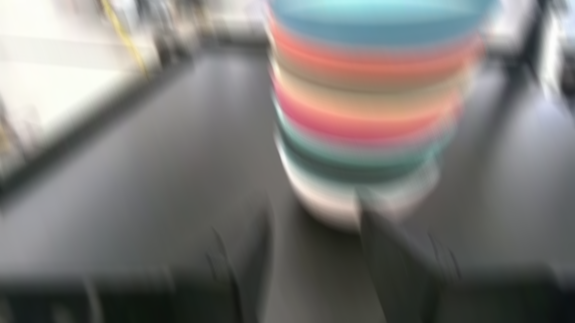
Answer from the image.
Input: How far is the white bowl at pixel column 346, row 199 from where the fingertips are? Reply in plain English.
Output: From the end effector fingertips to the white bowl at pixel column 346, row 199 it is 12.4 cm.
